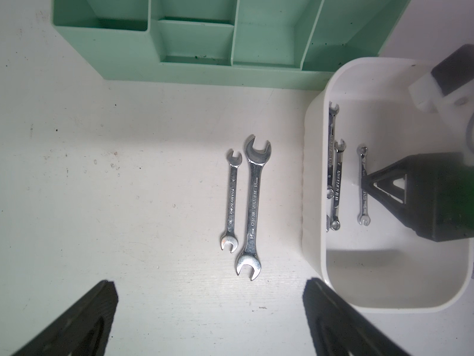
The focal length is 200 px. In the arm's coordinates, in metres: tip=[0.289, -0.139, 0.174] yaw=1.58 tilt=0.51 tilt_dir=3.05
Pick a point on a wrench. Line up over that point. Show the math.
Wrench: at (257, 157)
Where the gripper would land: (205, 221)
Gap right in the image ~ 0.069 m
Gap up in the image ~ 0.078 m
Image right, in the arm's axes = (cos(yaw), sin(yaw)) = (cos(1.58), sin(1.58)) = (-0.009, 1.000)
Image up, in the arm's axes = (-sin(yaw), cos(yaw)) = (-1.000, -0.009)
Move = gap right * image right + gap up * image up = 0.069 * (-0.009, 1.000) + 0.078 * (-1.000, -0.009) = (-0.079, 0.068) m
Goal = tip + move = (0.289, -0.139) + (-0.079, 0.068) = (0.210, -0.071) m
Length of the move = sqrt((-0.079)**2 + 0.068**2) = 0.104 m
Lined up before the move (within 0.02 m)? 0.104 >= 0.02, so no
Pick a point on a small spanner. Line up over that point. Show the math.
Small spanner: at (363, 219)
Where the gripper would land: (205, 221)
Gap right in the image ~ 0.213 m
Gap up in the image ~ 0.001 m
Image right, in the arm's axes = (cos(yaw), sin(yaw)) = (cos(1.58), sin(1.58)) = (-0.009, 1.000)
Image up, in the arm's axes = (-sin(yaw), cos(yaw)) = (-1.000, -0.009)
Move = gap right * image right + gap up * image up = 0.213 * (-0.009, 1.000) + 0.001 * (-1.000, -0.009) = (-0.003, 0.213) m
Goal = tip + move = (0.289, -0.139) + (-0.003, 0.213) = (0.286, 0.074) m
Length of the move = sqrt((-0.003)**2 + 0.213**2) = 0.213 m
Lined up before the move (within 0.02 m)? 0.213 >= 0.02, so no
